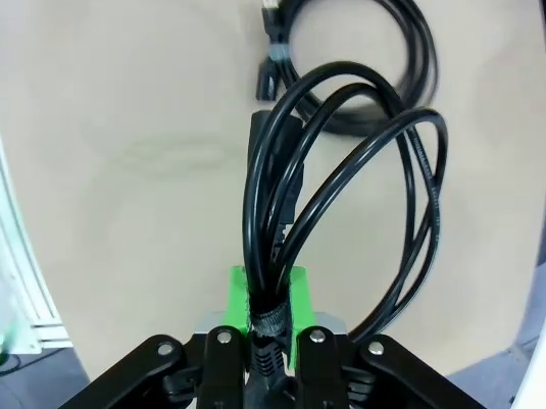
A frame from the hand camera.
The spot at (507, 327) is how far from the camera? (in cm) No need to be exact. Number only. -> 45
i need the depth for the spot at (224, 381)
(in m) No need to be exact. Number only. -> 0.09
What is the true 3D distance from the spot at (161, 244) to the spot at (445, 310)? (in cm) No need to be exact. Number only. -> 34
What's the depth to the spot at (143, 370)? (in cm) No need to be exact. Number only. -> 9
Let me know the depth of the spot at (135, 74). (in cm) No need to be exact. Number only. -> 28
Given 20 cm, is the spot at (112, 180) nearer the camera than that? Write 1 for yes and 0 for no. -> 0
